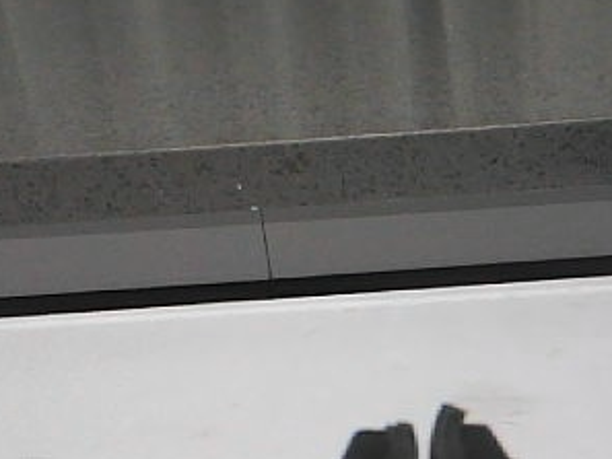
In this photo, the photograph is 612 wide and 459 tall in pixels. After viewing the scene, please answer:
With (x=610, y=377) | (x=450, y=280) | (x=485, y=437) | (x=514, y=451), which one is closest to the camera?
(x=485, y=437)

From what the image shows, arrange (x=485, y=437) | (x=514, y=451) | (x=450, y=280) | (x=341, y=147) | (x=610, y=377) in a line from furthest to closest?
(x=450, y=280) → (x=341, y=147) → (x=610, y=377) → (x=514, y=451) → (x=485, y=437)

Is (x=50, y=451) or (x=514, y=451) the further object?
(x=50, y=451)

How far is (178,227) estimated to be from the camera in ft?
1.934

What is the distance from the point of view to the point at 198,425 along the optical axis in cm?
47.8

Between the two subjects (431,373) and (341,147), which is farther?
(341,147)

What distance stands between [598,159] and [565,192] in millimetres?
32

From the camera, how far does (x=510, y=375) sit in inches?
19.04

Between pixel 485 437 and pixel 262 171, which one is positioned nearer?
pixel 485 437

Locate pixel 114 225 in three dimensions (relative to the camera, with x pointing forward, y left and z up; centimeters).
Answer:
(59.2, 10.8, 0.2)

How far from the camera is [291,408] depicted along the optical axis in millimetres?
481

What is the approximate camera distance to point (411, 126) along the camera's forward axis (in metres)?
0.556

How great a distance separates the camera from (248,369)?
1.708ft

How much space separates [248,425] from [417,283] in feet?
0.537

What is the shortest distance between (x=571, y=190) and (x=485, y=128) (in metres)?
0.066

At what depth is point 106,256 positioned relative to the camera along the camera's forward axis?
60.2 cm

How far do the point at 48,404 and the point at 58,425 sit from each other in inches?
0.81

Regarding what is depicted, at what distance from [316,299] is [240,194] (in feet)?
0.245

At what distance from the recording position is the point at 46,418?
1.643 feet

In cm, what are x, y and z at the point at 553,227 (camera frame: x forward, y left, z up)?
(57.2, -14.2, 0.1)

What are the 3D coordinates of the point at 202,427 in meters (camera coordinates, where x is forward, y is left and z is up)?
(0.478, 0.048, -0.092)

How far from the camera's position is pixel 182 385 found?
514mm

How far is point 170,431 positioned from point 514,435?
6.27 inches
